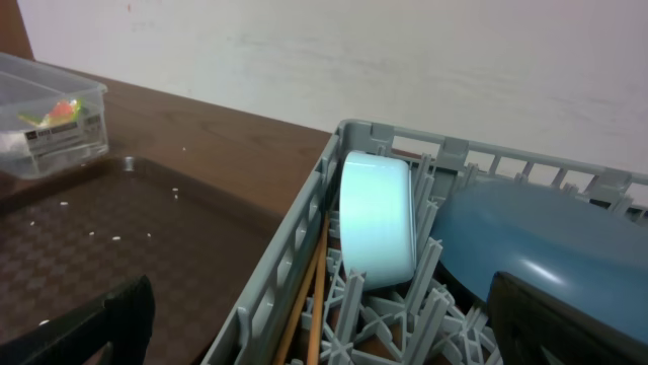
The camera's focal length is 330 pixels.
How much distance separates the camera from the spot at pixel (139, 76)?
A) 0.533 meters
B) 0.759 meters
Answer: B
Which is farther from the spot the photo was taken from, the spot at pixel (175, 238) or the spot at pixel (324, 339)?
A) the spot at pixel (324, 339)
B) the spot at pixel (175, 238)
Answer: B
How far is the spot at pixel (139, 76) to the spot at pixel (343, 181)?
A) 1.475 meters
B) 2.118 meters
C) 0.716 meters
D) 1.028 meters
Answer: C
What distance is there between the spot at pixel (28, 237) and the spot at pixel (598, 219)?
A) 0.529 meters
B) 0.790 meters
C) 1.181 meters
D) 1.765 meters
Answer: A
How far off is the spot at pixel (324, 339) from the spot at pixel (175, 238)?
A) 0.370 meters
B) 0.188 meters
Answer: B
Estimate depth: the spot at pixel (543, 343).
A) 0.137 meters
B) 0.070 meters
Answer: B
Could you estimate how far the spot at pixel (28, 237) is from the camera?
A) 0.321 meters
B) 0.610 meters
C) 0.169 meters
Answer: A
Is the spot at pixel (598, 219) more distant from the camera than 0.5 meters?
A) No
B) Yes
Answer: A
